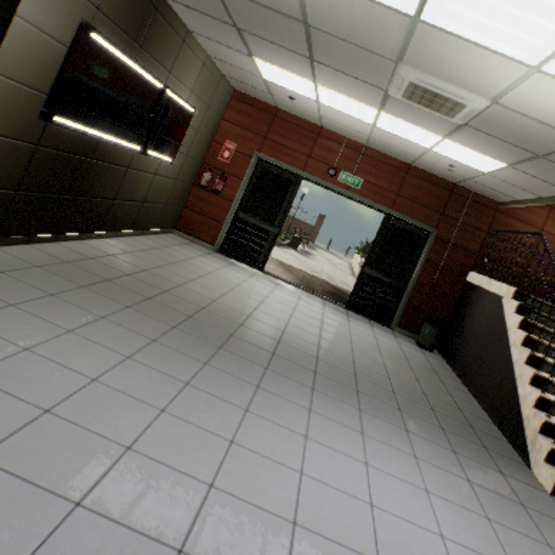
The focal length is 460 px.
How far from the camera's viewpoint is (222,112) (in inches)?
365

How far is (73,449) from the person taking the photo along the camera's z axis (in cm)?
262

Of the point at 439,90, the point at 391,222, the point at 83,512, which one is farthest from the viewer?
the point at 391,222

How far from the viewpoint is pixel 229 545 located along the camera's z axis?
241 centimetres

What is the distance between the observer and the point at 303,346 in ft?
19.4

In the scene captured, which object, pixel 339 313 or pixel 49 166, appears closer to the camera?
pixel 49 166

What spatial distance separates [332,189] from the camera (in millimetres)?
9523

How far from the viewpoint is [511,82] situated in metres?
3.51

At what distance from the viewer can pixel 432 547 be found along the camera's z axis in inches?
118

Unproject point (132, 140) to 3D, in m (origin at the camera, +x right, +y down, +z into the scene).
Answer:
(-1.97, -1.91, 6.33)

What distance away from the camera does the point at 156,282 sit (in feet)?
19.7

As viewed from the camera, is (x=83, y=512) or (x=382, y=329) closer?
(x=83, y=512)

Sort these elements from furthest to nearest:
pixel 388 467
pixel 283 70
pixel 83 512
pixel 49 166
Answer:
pixel 283 70, pixel 49 166, pixel 388 467, pixel 83 512

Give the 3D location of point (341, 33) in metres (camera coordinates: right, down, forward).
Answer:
(0.61, -2.36, 4.09)

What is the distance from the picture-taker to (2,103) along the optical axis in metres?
4.07

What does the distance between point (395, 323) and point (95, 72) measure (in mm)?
7099

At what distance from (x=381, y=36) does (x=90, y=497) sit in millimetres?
3857

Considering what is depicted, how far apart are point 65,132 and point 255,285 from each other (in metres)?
4.09

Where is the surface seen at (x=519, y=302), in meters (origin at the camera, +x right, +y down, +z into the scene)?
(3.59, 0.35, 6.52)

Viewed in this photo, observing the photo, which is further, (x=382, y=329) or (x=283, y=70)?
(x=382, y=329)

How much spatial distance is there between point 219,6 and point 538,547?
19.0ft

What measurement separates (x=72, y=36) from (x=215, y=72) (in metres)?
3.92

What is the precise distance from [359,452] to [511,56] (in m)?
3.30
